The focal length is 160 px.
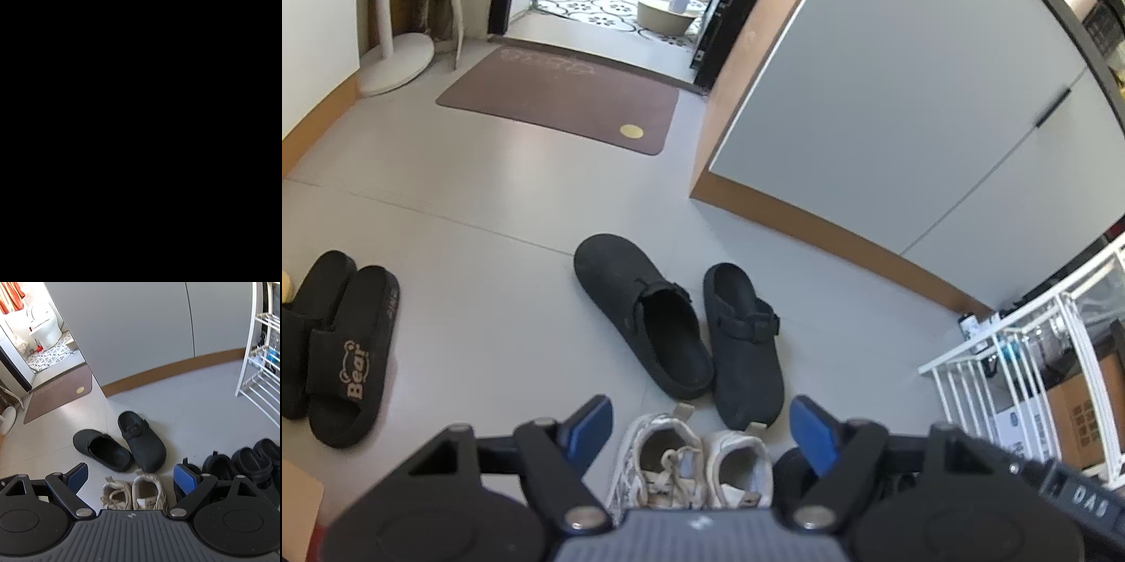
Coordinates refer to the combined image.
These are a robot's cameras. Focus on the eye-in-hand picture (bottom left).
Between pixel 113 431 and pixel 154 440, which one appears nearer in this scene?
pixel 154 440

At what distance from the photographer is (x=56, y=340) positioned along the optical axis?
196.8 centimetres

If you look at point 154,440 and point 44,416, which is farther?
point 44,416

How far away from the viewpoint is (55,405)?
36.71 inches

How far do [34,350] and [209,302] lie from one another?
2.74 m

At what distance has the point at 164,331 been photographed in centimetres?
59.4

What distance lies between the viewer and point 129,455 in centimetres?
57.0

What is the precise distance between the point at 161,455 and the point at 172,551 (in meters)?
0.50

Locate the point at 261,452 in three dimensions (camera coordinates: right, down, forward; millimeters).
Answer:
(417, 100, 423)

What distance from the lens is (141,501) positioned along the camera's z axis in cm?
40.5

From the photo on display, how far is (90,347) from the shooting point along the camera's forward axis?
0.58m

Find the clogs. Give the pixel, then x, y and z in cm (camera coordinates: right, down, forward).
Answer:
[145,446], at (1.7, 8.2, 54.1)

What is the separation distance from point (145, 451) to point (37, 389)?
116.3 cm

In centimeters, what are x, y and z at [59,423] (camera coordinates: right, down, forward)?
(-45.5, 0.5, 82.4)

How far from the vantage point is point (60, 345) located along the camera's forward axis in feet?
5.93

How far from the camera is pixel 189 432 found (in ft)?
1.99

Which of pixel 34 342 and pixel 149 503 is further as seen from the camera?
pixel 34 342

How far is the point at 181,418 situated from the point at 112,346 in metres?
0.42

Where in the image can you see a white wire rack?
(274, 372)
